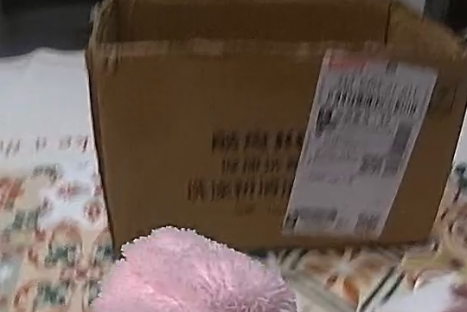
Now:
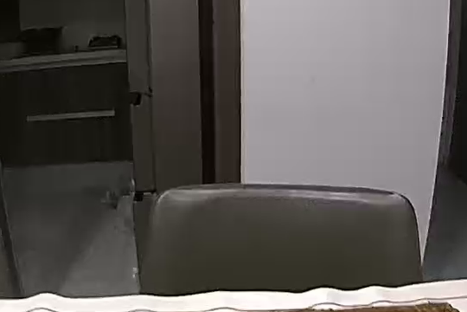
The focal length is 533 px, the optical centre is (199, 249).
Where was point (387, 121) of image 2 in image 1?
out of view
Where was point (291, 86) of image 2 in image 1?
out of view
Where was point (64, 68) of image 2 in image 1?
out of view
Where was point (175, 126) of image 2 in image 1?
out of view
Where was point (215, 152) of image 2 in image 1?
out of view
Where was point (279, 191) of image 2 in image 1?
out of view
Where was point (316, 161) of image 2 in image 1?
out of view
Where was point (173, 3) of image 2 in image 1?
out of view
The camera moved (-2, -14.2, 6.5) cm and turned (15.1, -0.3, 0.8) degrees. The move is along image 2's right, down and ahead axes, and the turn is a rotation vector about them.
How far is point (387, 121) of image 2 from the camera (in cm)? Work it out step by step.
In image 1: out of view, so can't triangulate
Depth by eye ≈ 139.5 cm
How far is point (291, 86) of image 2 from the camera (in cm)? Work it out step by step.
In image 1: out of view, so can't triangulate
Depth by eye ≈ 135.5 cm
